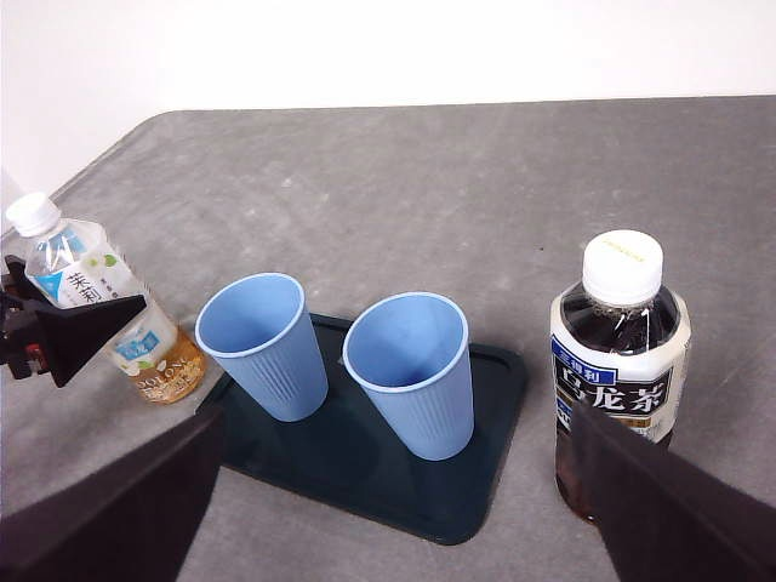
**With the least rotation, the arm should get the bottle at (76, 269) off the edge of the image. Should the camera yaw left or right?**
right

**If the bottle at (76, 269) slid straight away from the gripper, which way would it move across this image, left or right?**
left

